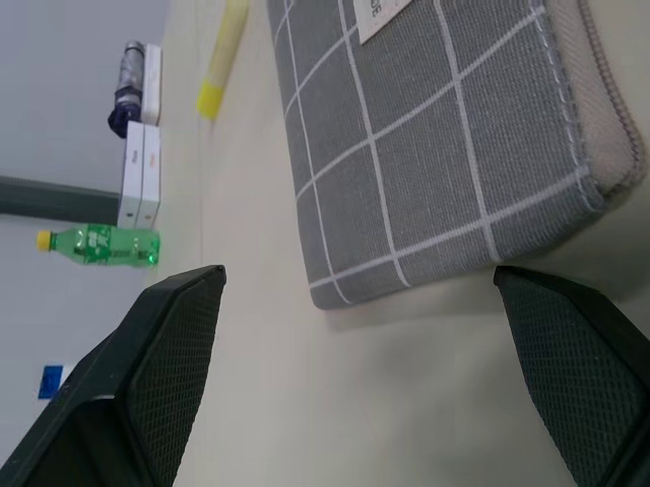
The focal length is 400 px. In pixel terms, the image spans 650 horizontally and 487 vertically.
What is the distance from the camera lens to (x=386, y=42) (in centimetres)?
12.1

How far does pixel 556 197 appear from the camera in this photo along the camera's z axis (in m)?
0.08

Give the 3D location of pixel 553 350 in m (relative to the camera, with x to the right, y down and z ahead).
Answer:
(0.044, 0.020, 0.075)

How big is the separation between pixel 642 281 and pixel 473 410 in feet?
0.16

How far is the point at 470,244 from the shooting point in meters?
0.10

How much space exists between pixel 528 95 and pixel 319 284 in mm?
99

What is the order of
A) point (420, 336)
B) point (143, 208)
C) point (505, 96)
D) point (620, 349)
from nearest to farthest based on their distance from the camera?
point (620, 349)
point (505, 96)
point (420, 336)
point (143, 208)

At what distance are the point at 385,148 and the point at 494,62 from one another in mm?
39

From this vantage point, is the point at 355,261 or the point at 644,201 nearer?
the point at 644,201

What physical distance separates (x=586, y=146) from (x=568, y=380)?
1.71 inches

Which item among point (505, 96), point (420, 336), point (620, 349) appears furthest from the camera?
point (420, 336)

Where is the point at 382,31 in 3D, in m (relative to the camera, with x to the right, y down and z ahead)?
(0.019, -0.066, 0.123)

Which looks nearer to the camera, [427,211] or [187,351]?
[187,351]

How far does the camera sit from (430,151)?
0.11m

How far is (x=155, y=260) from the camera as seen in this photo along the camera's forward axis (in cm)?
58.3

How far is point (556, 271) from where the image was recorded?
0.288ft

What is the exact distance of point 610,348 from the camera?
62 millimetres

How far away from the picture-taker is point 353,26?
136 millimetres

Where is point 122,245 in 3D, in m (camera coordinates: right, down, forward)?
(-0.279, 0.001, 0.559)

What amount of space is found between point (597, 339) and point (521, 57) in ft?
0.19

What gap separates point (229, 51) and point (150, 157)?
0.37m

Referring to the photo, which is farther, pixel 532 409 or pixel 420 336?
pixel 420 336

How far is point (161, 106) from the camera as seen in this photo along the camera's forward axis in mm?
705
